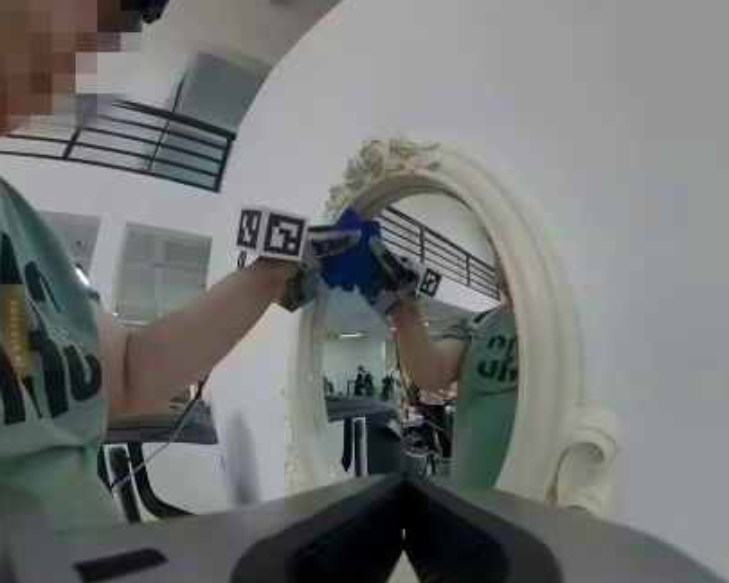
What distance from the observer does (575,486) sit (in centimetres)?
14.8

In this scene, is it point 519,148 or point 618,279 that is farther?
point 519,148

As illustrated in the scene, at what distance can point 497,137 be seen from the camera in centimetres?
30.0

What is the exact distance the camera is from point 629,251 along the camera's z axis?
176 millimetres

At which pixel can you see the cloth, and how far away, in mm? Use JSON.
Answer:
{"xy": [350, 254], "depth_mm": 485}

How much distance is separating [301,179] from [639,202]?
782 millimetres

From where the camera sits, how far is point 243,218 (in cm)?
38.3

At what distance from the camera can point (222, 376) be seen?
51.18 inches

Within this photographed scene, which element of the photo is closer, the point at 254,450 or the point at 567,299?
the point at 567,299

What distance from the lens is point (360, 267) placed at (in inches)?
19.59

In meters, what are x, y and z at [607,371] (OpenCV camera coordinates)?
(0.211, 0.063, 0.174)

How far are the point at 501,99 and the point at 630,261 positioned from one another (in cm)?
26.8

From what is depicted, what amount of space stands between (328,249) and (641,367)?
0.428 meters

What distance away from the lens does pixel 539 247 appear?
223 mm

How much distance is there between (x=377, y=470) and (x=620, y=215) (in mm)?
1220

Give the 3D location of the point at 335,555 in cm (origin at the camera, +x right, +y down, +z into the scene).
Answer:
(-1.1, 7.2, 5.5)

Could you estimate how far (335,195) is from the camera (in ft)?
1.689

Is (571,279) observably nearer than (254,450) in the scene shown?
Yes
